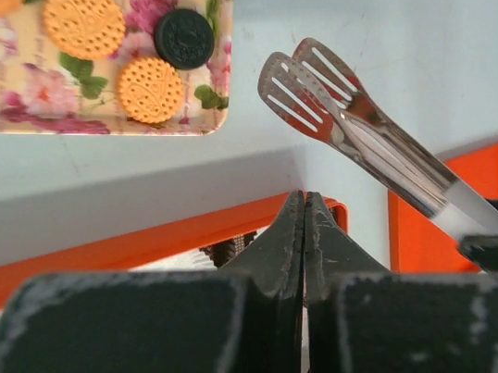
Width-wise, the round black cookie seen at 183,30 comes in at 4.4 centimetres.
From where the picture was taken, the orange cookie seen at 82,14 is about 25.5 centimetres away.
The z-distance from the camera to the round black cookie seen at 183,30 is 29.7 centimetres.
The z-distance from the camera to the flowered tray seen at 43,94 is 25.7 centimetres.
